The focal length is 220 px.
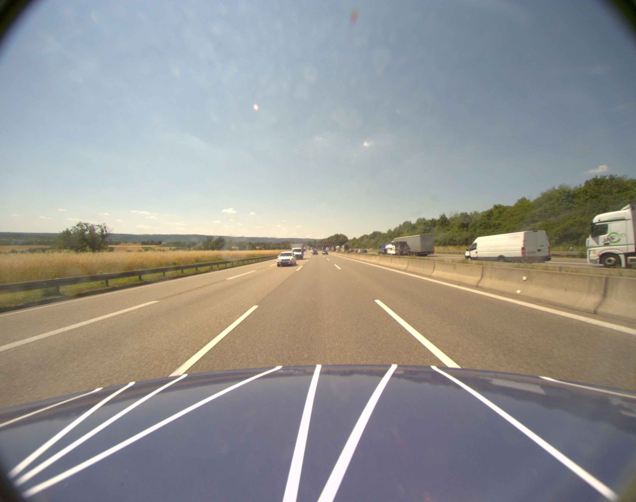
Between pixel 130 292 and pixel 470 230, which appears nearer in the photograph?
pixel 130 292

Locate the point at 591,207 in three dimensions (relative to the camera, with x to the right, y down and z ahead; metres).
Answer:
(39.46, -6.71, 32.33)

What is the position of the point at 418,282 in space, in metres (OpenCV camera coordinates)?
(4.71, 1.40, 10.59)

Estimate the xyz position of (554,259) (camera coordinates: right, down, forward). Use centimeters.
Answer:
(1617, 40, 1532)

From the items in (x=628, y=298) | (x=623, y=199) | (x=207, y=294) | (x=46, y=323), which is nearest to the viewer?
(x=628, y=298)

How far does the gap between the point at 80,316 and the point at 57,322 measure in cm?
56

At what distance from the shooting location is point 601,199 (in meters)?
32.0

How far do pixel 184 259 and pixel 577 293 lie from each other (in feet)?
84.6

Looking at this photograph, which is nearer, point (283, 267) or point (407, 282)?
point (407, 282)

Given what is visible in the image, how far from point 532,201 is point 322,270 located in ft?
190

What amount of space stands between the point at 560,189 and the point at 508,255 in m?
46.8

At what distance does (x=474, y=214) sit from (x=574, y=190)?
21.4 m

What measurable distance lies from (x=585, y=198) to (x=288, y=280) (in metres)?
49.6

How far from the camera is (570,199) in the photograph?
38532 millimetres

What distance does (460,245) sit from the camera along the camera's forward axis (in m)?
58.5

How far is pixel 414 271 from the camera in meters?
13.9

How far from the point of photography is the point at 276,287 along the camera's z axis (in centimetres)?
1053

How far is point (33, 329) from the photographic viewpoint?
5464 mm

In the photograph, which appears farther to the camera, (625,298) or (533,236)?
(533,236)

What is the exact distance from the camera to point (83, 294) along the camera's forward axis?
30.9 ft

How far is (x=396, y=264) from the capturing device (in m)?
17.3

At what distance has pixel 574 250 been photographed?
97.3 feet

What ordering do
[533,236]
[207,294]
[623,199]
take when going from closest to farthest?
[207,294] → [533,236] → [623,199]
